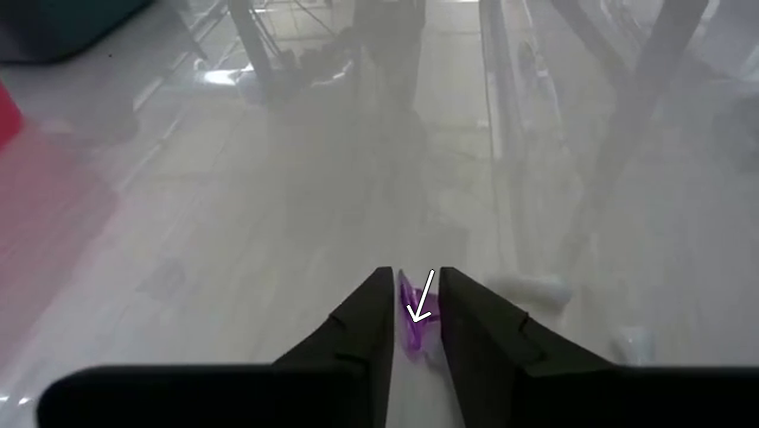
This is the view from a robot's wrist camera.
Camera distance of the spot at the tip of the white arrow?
The z-distance from the camera to the spot at the tip of the white arrow is 4.3 inches.
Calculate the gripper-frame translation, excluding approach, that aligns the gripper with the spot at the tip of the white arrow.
To point right at the spot at the tip of the white arrow, I need to shift 0.0 inches to the left and 0.4 inches down.
